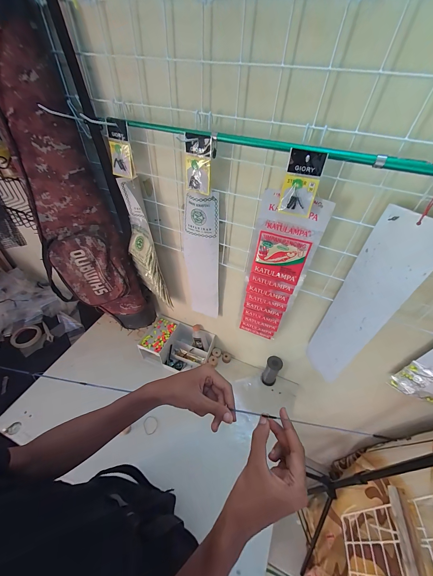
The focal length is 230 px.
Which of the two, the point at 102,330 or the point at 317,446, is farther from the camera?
the point at 317,446

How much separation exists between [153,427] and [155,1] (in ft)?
3.100

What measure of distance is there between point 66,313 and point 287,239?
2.996ft

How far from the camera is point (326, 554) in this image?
84.9cm

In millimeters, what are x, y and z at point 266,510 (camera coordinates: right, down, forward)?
(57, 254, 258)

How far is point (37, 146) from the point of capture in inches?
16.89

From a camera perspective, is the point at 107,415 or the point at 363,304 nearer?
the point at 107,415

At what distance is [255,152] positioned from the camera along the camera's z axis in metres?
0.372

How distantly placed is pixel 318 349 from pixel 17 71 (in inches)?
31.06

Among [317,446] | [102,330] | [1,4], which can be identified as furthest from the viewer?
[317,446]

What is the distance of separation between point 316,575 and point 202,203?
1334mm

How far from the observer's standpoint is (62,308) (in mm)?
932

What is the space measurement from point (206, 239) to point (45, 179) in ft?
1.158

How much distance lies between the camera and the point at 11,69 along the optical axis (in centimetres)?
37.3

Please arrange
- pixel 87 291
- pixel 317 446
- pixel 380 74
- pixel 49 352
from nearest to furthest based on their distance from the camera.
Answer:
pixel 380 74 < pixel 87 291 < pixel 49 352 < pixel 317 446

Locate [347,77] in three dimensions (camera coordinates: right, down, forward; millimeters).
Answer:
(169, -273, 293)

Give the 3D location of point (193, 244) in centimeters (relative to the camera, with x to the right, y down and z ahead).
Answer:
(-5.6, -10.8, 55.8)

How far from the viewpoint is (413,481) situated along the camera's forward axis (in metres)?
0.613

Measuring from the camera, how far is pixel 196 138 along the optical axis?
378 millimetres

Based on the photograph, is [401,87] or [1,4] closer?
[401,87]

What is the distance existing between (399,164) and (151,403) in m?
0.490

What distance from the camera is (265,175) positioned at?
1.298ft

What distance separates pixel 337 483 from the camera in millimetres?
740
